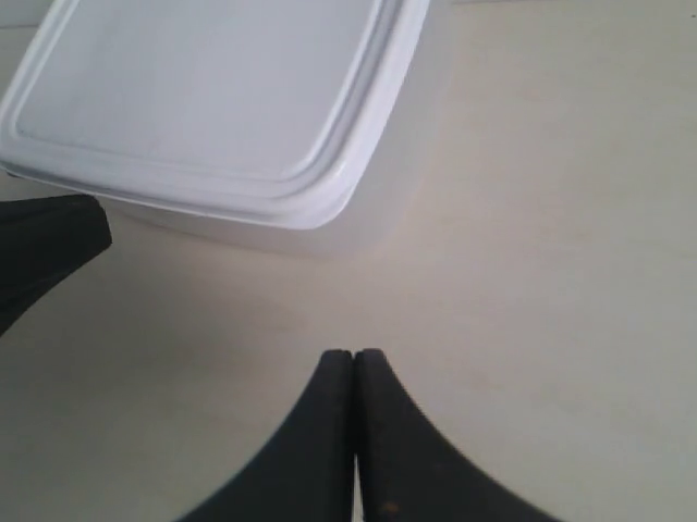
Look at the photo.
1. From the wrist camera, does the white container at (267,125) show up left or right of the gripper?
left
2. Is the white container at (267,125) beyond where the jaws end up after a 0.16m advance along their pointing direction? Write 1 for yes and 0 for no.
0
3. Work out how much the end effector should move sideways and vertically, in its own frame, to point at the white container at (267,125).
left: 0.028m, up: 0.046m
